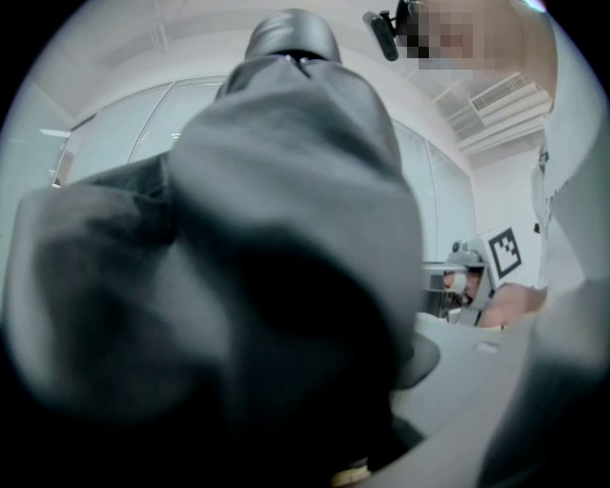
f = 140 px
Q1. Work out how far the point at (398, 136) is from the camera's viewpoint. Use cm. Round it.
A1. 104

